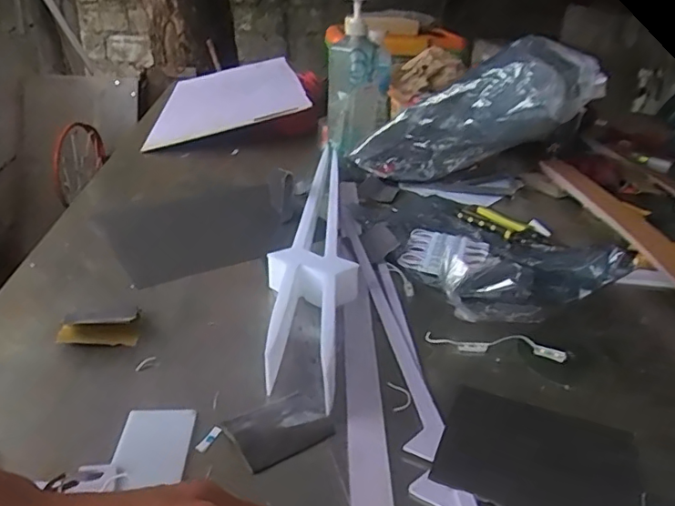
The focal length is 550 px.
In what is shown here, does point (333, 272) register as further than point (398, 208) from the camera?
No

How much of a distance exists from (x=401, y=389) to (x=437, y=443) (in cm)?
6.3

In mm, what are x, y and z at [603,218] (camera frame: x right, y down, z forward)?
(356, -46, 740)

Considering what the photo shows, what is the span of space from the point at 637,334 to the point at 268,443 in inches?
14.69

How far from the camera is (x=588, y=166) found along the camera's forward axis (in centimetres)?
91.8

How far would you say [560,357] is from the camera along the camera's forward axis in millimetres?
495

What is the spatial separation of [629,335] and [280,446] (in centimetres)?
35.8

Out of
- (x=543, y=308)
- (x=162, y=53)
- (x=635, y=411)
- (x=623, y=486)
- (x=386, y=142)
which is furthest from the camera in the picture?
(x=162, y=53)

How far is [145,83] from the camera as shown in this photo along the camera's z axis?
2.38 m

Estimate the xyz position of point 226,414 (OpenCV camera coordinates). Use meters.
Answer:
(-0.088, 0.128, 0.439)

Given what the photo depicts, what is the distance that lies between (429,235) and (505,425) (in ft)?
0.99

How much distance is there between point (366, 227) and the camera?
0.73 metres

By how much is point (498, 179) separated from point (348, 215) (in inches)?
10.18

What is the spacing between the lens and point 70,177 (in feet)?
6.16

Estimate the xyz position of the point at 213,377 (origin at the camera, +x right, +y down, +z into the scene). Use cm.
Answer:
(-10.5, 10.5, 46.8)

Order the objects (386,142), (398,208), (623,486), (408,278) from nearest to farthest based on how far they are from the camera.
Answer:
1. (623,486)
2. (408,278)
3. (398,208)
4. (386,142)

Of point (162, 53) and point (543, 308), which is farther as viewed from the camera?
point (162, 53)

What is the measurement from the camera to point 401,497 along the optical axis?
37.5 cm

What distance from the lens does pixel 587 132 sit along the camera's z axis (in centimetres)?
106.0

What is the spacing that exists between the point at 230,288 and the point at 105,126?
202.2 cm

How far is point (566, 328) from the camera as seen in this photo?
543mm

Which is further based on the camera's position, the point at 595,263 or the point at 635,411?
the point at 595,263

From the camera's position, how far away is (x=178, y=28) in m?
2.47
